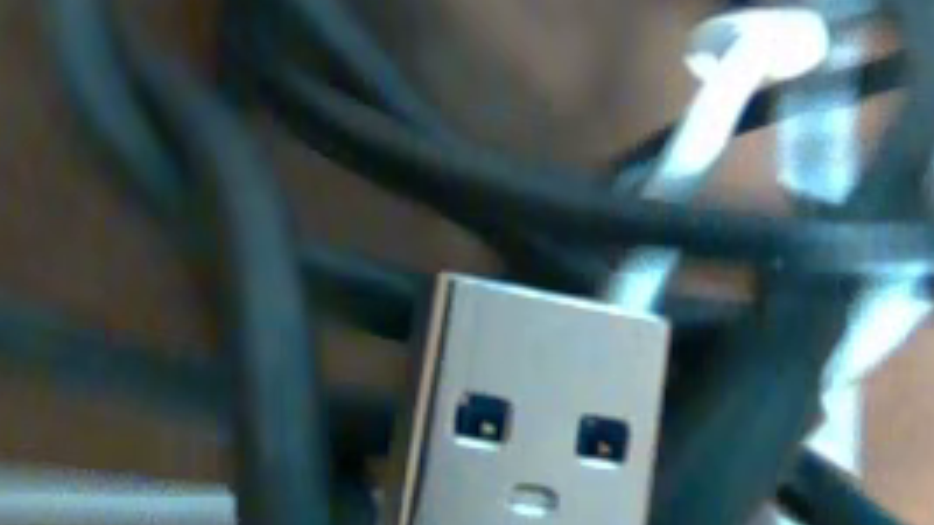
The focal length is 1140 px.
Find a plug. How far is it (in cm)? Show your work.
Position in the image: (533, 418)
Edges: (415, 412), (657, 452)
Size in the image = sqrt((657 - 415)^2 + (452 - 412)^2) = 245 px
Actual size ≈ 1.7 cm
Distance = focal length * actual size / size in the image = 1140 * 1.7 / 245 = 7.9 cm
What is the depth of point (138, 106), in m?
0.12
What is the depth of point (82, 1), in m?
0.13
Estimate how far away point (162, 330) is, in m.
0.13
